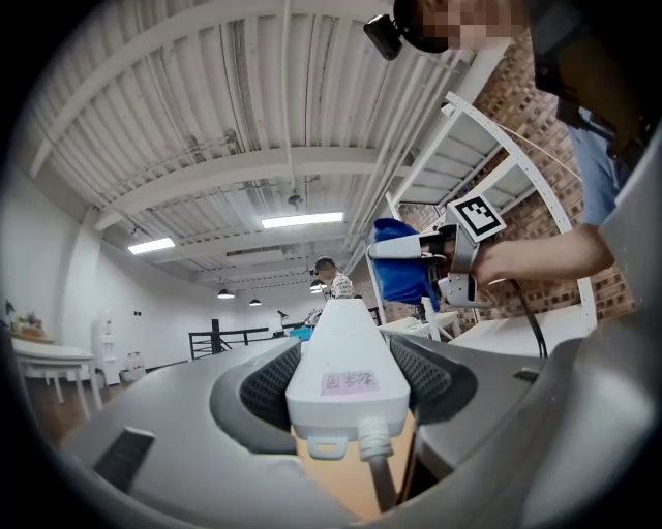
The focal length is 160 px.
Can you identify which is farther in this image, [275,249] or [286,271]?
[286,271]

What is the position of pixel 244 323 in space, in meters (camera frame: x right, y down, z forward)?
(-2.586, 1.721, 3.737)

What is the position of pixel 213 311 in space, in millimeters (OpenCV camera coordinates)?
(-3494, 1402, 3562)

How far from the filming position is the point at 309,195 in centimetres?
230.9

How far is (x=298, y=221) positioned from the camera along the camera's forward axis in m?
2.070

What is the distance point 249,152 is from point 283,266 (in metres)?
2.813

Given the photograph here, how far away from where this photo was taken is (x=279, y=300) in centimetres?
408.9

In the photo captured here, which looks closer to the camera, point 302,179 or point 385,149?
point 385,149

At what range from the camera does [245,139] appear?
1309 mm

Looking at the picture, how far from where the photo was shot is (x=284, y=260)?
12.748 ft

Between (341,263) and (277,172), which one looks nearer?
(277,172)

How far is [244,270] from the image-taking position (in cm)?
363.8

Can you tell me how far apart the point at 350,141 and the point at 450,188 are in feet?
4.314

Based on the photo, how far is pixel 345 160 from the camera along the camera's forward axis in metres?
1.581

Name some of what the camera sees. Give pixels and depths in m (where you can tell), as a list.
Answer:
- strip [347, 365]
- cloth [404, 274]: 0.200 m

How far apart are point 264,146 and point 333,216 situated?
4.120 feet

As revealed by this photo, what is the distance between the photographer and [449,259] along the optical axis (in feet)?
0.586

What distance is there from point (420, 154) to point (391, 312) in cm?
271.8
